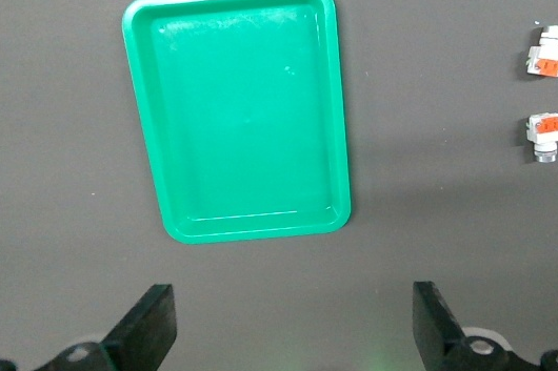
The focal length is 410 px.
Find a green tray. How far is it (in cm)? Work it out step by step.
Pixel: (237, 75)
Opposite edges: (141, 122), (343, 104)
Span in the image = √((343 - 141)² + (122 - 104)²) = 203 px
Actual span ≈ 26.3 cm
Depth = focal length × actual span / span in the image = 410 × 26.3 / 203 = 53.1 cm
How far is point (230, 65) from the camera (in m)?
0.541
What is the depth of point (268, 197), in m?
0.590
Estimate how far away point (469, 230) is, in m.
0.608
